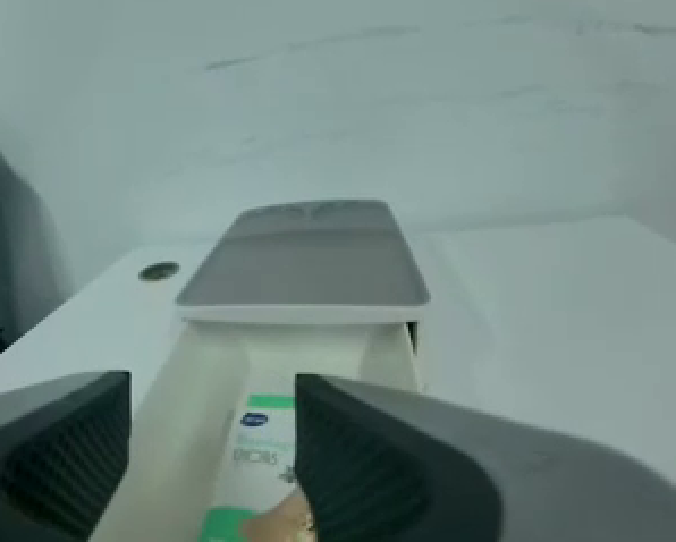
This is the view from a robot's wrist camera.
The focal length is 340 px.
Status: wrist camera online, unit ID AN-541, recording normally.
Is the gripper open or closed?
Open
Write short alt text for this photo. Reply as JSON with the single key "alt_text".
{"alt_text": "A gripper's view of a white and green package in an open drawer of a small grey-topped unit on a white table."}
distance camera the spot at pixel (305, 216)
42.6 cm.
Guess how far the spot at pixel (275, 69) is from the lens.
46.6 cm.
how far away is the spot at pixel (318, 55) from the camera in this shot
46.1 cm.
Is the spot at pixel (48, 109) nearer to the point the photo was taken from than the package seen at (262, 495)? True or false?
False.
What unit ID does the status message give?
AN-541
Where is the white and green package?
Inside the open white drawer
